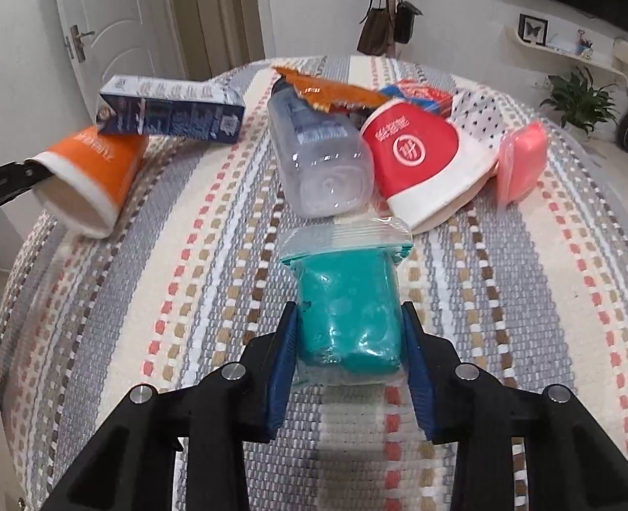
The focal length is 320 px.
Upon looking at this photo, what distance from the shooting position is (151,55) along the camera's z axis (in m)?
1.50

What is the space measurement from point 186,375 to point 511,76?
2.04 meters

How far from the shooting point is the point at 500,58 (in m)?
1.30

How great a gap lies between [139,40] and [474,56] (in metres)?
1.97

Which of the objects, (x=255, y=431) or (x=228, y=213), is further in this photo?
(x=228, y=213)

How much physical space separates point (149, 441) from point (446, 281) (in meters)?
0.15

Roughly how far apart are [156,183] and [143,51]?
188.1cm

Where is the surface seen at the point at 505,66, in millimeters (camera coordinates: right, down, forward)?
(1077, -1088, 1328)

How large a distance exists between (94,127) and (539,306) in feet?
1.11

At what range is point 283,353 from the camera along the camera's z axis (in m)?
0.10

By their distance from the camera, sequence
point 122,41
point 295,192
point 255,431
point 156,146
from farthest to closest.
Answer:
point 122,41 > point 156,146 > point 295,192 > point 255,431

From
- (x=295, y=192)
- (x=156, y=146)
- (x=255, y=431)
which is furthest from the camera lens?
(x=156, y=146)

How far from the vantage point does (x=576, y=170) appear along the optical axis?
0.606 feet

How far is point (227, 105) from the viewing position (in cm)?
23.5

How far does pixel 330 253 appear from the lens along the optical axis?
12.4 centimetres

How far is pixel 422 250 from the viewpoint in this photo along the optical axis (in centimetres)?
16.8

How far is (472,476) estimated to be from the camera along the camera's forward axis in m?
0.04

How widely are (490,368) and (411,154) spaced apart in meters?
0.13

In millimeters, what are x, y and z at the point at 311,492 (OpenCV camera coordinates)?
(-4, 97, 102)

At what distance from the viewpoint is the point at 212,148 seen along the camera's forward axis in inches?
10.36

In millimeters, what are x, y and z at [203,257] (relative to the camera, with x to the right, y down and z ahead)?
(-68, 2, 185)

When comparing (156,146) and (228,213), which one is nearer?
(228,213)

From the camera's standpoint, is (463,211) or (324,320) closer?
(324,320)
